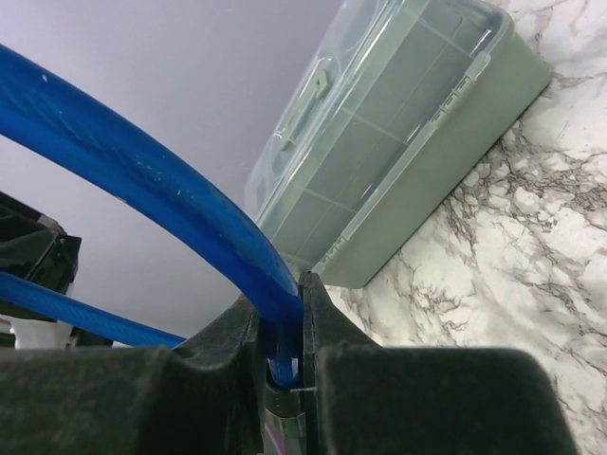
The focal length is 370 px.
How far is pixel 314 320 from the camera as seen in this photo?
0.092 metres

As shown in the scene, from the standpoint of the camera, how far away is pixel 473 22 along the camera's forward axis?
367 millimetres

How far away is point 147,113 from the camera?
68.5cm

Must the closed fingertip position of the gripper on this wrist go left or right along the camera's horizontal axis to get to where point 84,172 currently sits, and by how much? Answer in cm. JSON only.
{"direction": "left", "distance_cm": 3.5}

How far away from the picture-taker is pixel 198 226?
3.02 inches

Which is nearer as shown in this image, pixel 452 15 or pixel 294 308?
pixel 294 308

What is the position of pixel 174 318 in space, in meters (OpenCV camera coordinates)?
(-0.323, 0.216, 0.911)

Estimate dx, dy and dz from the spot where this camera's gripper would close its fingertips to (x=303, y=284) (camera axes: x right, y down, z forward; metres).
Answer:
(0.005, -0.002, -0.028)

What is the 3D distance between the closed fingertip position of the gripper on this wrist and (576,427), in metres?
0.310

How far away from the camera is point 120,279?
0.832m

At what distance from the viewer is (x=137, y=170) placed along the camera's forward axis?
0.068 meters

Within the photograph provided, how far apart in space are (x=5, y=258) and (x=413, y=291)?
0.452m

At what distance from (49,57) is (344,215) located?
0.560 m

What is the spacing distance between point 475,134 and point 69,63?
651mm

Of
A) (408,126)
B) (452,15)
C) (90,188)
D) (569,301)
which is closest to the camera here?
(569,301)

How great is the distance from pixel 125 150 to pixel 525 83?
1.540ft

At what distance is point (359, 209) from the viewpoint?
49.0 centimetres

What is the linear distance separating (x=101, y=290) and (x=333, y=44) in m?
0.720

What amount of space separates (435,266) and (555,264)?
0.155 m

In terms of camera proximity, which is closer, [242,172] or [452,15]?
[452,15]

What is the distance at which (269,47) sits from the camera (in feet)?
2.242

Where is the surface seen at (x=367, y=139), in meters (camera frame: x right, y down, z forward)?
(0.071, -0.105, 0.432)

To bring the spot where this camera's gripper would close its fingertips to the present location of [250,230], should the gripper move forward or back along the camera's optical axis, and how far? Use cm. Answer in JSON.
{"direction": "back", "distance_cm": 6.7}

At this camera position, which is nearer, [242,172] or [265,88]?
[265,88]

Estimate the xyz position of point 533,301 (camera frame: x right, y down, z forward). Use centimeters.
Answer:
(22.6, 7.1, 36.6)

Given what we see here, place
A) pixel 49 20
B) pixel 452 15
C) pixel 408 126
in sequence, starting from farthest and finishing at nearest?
pixel 49 20
pixel 408 126
pixel 452 15

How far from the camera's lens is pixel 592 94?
379 millimetres
